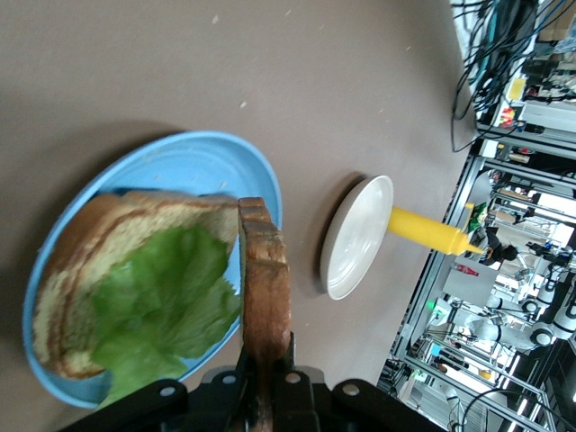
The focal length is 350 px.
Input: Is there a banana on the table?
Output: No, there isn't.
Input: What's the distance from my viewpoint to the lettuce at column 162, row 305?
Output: about 22 cm
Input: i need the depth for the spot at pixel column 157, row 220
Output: about 20 cm
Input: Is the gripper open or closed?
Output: The gripper is closed on a slice of bread.
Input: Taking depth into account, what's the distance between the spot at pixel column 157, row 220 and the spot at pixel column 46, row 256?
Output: about 6 cm
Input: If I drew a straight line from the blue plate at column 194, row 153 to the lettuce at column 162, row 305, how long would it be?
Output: about 10 cm
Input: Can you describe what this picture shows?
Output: A robot gripper holds a slice of bread beside a blue plate with bread and lettuce on a table, with a white dish, a yellow bottle and a cluttered lab with robot arms beyond.
